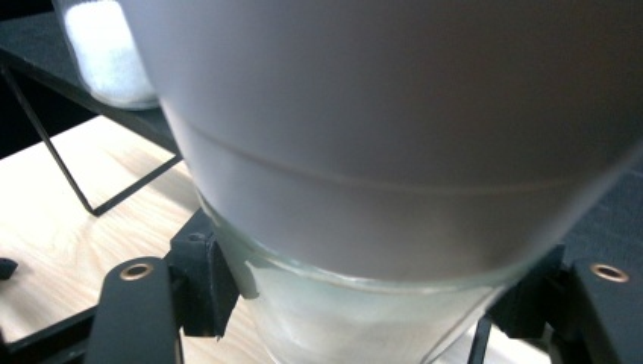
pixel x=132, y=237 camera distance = 40.1 cm
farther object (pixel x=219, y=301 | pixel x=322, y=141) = pixel x=219, y=301
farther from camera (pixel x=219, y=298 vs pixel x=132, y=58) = pixel x=132, y=58
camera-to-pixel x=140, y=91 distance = 19.5 cm
